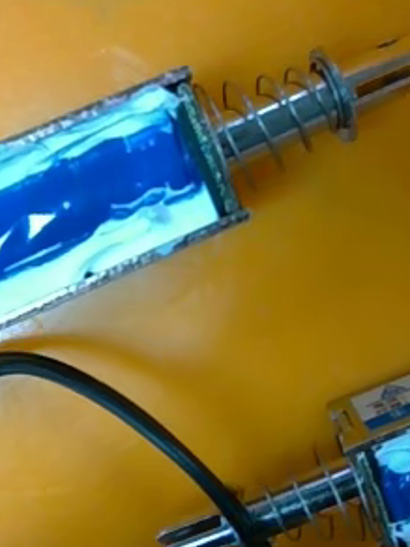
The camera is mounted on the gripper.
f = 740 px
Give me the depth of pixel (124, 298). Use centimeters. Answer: 8.7 centimetres
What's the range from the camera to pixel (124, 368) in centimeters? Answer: 8.9 centimetres
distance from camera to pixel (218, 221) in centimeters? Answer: 7.1 centimetres
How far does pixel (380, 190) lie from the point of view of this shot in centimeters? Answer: 8.5 centimetres
